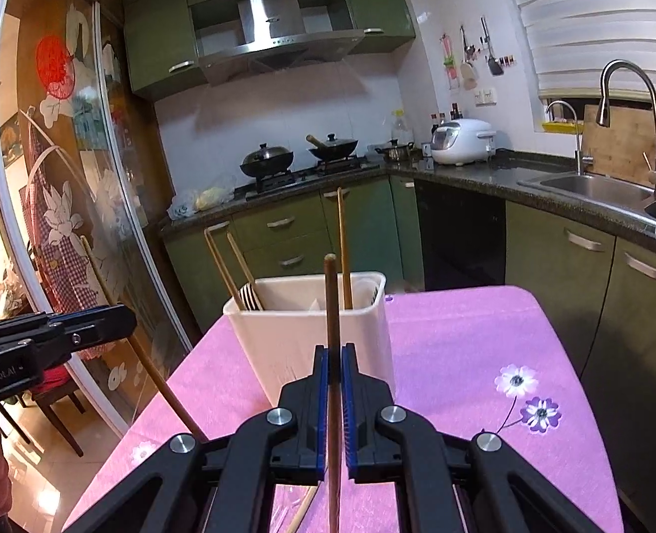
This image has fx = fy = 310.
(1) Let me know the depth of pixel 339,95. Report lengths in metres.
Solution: 1.921 m
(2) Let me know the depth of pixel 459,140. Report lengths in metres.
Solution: 1.193 m
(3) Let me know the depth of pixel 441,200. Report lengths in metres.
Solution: 1.191 m
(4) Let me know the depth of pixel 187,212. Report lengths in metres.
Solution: 1.623 m
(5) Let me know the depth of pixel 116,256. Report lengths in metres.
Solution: 0.983 m
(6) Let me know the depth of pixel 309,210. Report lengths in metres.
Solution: 1.590 m
